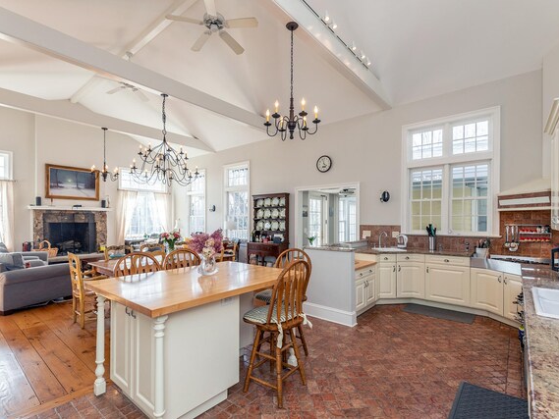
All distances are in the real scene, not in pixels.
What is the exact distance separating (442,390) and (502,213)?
3.03m

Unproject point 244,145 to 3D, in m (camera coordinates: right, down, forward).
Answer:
(-0.98, -1.73, 7.95)

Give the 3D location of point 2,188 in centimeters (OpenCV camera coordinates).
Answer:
(-674, -50, 685)

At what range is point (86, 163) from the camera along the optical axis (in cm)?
833

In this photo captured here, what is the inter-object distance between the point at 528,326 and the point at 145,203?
9.97m

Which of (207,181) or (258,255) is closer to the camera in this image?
(258,255)

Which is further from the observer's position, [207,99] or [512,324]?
[207,99]

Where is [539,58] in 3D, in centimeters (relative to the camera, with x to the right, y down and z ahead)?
(349, -203, 413)

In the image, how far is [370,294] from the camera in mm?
4464

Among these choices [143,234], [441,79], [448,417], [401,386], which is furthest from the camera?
[143,234]

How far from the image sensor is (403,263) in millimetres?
4726

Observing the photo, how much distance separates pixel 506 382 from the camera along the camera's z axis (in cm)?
262

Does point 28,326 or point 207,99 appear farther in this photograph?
point 207,99

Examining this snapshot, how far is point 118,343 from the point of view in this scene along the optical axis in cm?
228

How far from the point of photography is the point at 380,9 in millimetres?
4068

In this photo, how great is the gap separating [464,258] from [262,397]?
344cm

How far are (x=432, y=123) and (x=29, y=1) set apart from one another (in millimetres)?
5905

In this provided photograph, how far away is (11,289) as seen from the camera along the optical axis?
4128 millimetres

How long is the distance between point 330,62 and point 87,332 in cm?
468

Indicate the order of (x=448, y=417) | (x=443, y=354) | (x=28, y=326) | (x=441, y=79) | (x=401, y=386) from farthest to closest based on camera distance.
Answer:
(x=441, y=79) > (x=28, y=326) > (x=443, y=354) > (x=401, y=386) > (x=448, y=417)

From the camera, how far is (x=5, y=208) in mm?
6872

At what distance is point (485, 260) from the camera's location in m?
4.16

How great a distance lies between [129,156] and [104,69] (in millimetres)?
6006
